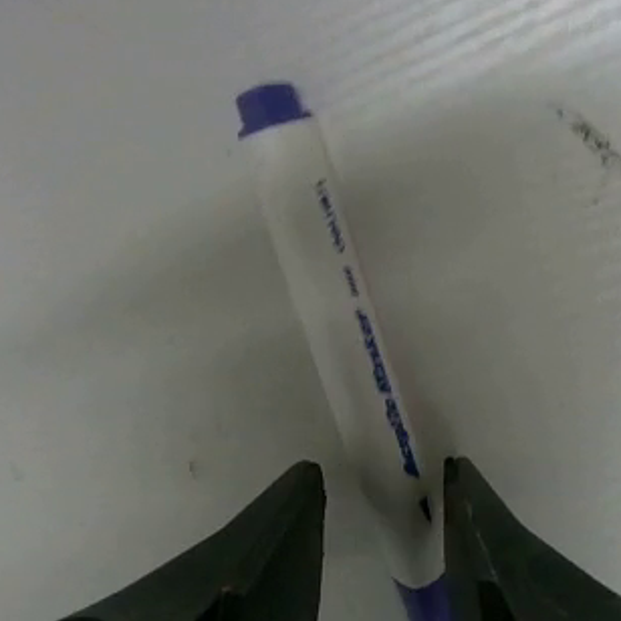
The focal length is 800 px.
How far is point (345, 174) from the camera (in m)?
0.137
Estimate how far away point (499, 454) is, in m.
0.149
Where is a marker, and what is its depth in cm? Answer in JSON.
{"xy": [279, 134], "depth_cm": 13.3}
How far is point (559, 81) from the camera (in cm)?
12.8
